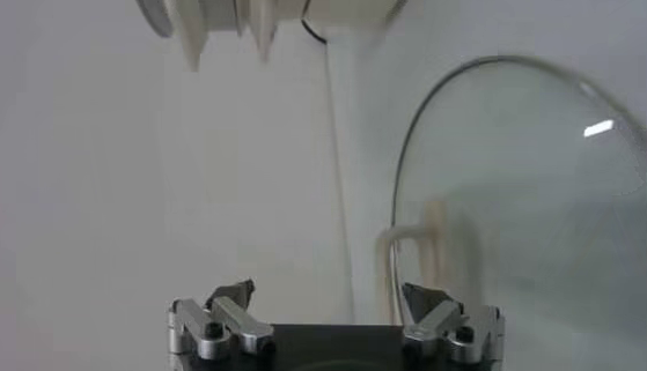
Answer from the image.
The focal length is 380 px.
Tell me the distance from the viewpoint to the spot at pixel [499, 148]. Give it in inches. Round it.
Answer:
9 inches
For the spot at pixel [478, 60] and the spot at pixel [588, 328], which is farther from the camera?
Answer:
the spot at pixel [478, 60]
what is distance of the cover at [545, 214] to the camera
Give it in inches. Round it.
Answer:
8 inches
